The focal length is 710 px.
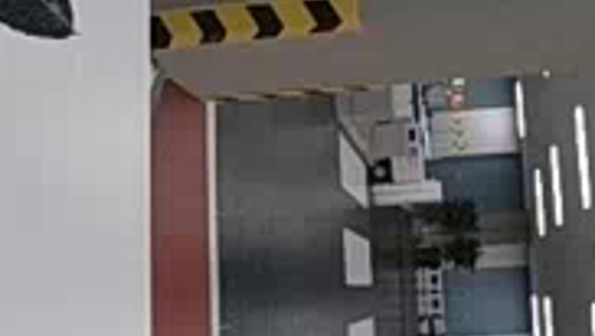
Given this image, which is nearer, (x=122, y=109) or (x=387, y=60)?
(x=122, y=109)

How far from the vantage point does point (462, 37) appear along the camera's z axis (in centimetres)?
247.6

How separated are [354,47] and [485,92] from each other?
9.582 metres

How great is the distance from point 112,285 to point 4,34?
0.650ft

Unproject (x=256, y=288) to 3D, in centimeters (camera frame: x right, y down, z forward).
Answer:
(-21.8, 66.8, 391.2)

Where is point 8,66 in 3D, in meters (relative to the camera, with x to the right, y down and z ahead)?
(-0.171, -0.060, 0.440)

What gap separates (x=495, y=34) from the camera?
7.991 feet

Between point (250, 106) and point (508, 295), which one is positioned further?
point (508, 295)

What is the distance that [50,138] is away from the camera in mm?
476

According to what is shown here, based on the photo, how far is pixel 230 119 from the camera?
3.699m

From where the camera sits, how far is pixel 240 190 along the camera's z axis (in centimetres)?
377.6

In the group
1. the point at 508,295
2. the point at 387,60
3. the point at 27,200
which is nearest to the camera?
the point at 27,200

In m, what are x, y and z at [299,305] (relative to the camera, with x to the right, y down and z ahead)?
(0.018, 0.948, 4.867)

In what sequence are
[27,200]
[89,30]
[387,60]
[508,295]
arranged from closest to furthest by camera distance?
[27,200]
[89,30]
[387,60]
[508,295]

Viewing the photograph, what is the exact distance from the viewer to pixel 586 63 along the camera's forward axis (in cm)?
276.1

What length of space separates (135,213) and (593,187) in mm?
8518

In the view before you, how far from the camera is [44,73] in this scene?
1.558ft

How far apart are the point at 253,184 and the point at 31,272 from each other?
11.726 ft

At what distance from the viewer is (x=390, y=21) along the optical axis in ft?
7.545

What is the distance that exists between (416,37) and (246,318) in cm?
187.3

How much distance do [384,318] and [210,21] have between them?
24.821ft

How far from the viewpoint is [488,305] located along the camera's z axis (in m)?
12.066

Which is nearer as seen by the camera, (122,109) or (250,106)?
(122,109)
